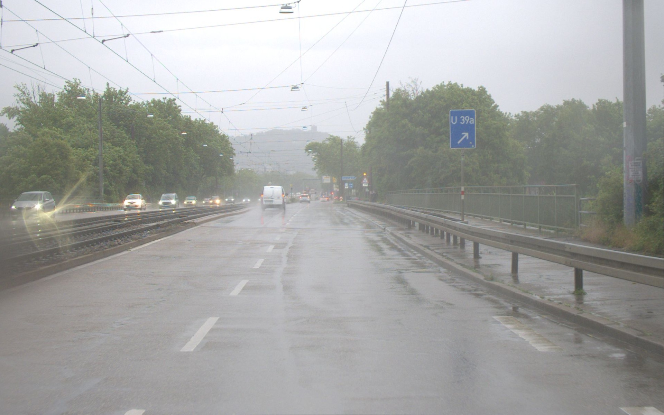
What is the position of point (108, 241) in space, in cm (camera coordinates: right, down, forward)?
(-569, 98, 3044)

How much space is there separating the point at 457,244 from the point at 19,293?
13.0 meters

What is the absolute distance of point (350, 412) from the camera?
812 cm

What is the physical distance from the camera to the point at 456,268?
27675 mm

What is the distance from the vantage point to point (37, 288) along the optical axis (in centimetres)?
1756

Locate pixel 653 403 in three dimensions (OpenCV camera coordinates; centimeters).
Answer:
(231, 142, 846)

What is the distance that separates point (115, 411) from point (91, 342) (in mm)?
3712

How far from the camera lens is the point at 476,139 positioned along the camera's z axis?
27566 mm

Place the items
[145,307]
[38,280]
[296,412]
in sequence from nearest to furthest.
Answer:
[296,412] → [145,307] → [38,280]

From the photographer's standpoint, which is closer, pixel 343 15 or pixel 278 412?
pixel 278 412

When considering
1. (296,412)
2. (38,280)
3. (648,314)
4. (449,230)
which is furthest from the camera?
(449,230)

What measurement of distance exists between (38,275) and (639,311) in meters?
9.97

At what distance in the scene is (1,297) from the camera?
16.3 meters

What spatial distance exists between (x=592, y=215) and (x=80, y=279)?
1525cm

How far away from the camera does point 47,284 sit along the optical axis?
1850cm

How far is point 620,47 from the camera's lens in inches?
1059

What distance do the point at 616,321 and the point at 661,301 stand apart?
2021 mm

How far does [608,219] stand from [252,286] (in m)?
14.9

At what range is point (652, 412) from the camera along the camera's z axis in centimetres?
804

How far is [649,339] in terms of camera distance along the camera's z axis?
11448mm

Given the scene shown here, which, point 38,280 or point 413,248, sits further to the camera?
point 413,248

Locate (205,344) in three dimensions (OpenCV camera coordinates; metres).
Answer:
(-1.22, 1.37, 11.56)

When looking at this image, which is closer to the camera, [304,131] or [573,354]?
[573,354]
